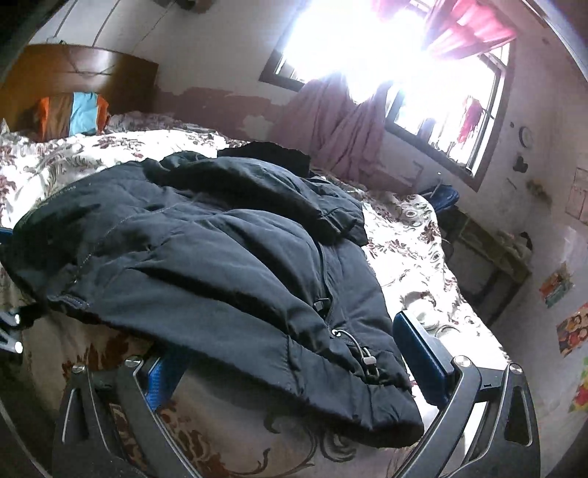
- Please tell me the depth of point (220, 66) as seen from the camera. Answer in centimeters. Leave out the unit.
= 118.5
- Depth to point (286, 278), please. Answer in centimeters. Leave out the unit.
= 20.7
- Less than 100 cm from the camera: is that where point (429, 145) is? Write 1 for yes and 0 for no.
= 0
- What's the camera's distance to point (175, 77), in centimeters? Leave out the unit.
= 120.5
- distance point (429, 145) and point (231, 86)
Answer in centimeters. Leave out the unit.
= 147.3
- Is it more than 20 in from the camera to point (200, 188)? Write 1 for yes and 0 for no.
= 0
